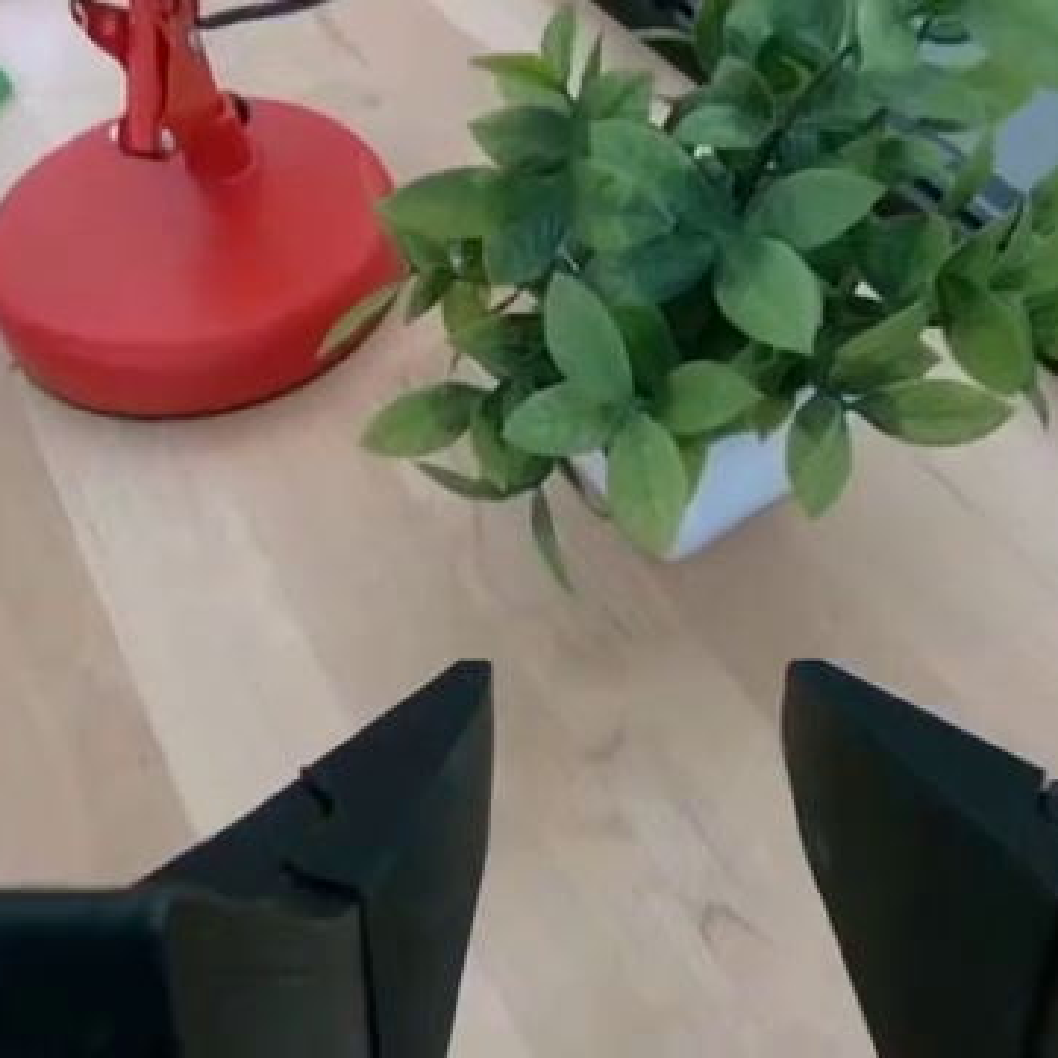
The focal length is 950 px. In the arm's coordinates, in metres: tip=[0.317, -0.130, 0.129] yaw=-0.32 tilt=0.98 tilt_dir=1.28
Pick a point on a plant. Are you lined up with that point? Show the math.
Plant: pixel (692, 268)
Where the gripper would land if lowered straight down: (610, 957)
Gap right in the picture ~ 0.015 m
Gap up in the picture ~ 0.088 m
Picture right, in the arm's axes = (cos(yaw), sin(yaw)) = (cos(-0.32), sin(-0.32)) = (0.949, -0.315)
Picture up, in the arm's axes = (-sin(yaw), cos(yaw)) = (0.315, 0.949)
Move = gap right * picture right + gap up * picture up = 0.015 * (0.949, -0.315) + 0.088 * (0.315, 0.949) = (0.042, 0.079) m
Target = tip + move = (0.317, -0.130) + (0.042, 0.079) = (0.359, -0.051) m
Length of the move = sqrt(0.042**2 + 0.079**2) = 0.089 m
Lined up (within 0.02 m)? 0.089 >= 0.02, so no
